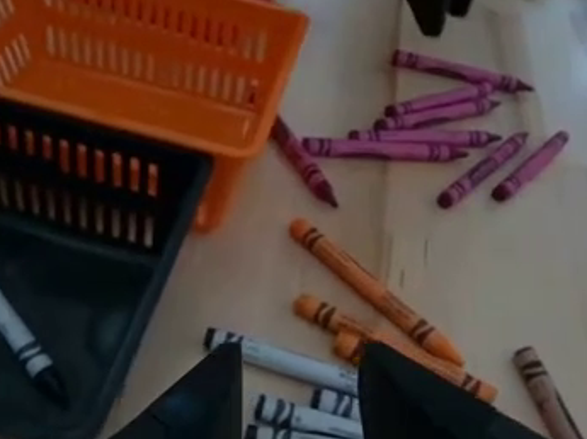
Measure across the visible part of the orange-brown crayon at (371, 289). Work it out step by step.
Actual span ≈ 9.1 cm
Edges: (292, 222), (460, 364)
Apparent span = √((460 - 292)² + (364 - 222)²) = 220 px
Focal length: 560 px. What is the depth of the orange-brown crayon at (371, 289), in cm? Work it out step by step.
Depth = focal length · actual span / apparent span = 560 · 9.1 / 220 = 23.2 cm
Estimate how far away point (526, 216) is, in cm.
28.1
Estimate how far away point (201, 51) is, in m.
0.28
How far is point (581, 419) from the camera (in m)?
0.21
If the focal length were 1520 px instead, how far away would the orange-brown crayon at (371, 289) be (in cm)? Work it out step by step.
Depth = focal length · actual span / apparent span = 1520 · 9.1 / 220 = 62.9 cm
